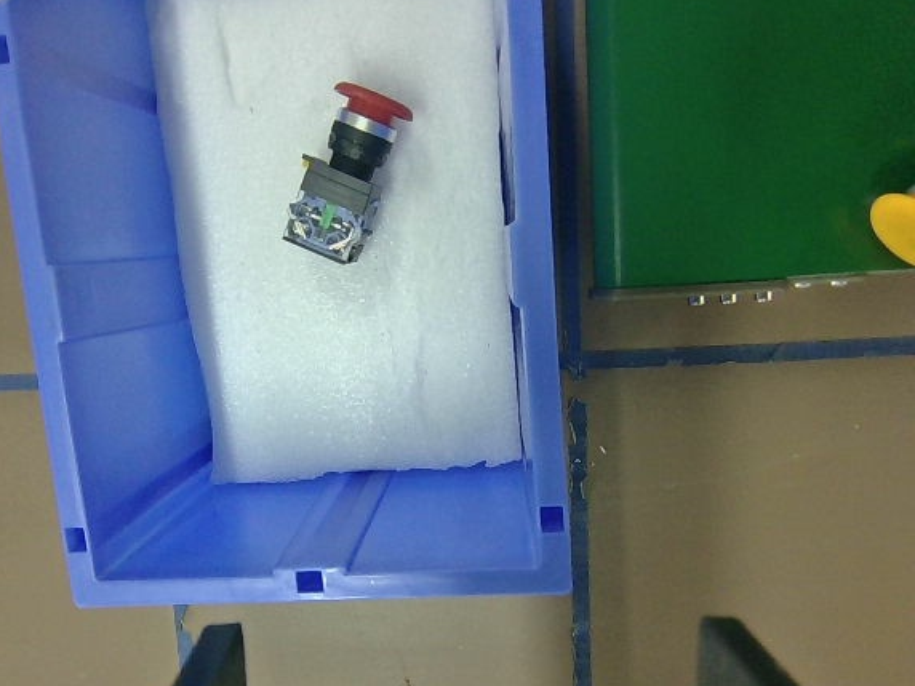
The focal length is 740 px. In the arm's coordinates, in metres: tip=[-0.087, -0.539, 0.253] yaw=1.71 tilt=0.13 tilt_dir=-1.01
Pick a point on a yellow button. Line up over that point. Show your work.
Yellow button: at (891, 213)
Spot straight below the gripper: (482, 415)
Error right in the image: about 0.166 m
Error up in the image: about 0.097 m
Image right, in the arm's axes = (cos(yaw), sin(yaw)) = (cos(1.71), sin(1.71)) = (-0.139, 0.990)
Image up, in the arm's axes = (-sin(yaw), cos(yaw)) = (-0.990, -0.139)
Move = error right * image right + error up * image up = 0.166 * (-0.139, 0.990) + 0.097 * (-0.990, -0.139) = (-0.119, 0.151) m
New position = tip + move = (-0.087, -0.539) + (-0.119, 0.151) = (-0.206, -0.388) m
Distance to move = sqrt((-0.119)^2 + 0.151^2) = 0.192 m
Lined up before the move (within 0.02 m)? 0.192 >= 0.02, so no
